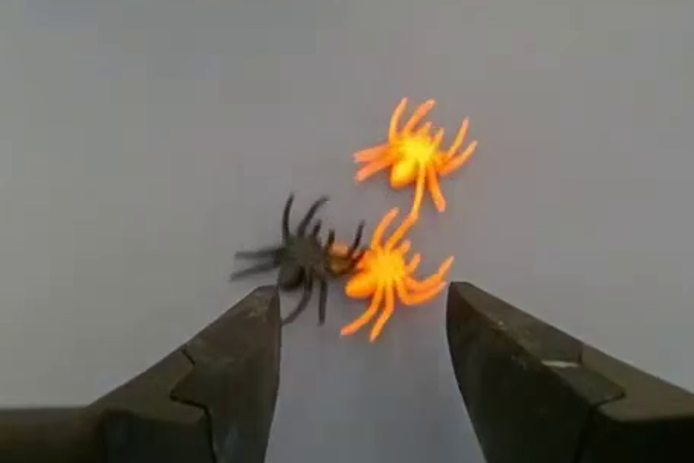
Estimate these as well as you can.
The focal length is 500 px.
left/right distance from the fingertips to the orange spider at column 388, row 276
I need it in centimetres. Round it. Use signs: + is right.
1
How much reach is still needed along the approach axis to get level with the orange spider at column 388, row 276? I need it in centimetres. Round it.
2
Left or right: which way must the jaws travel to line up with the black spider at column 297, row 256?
left
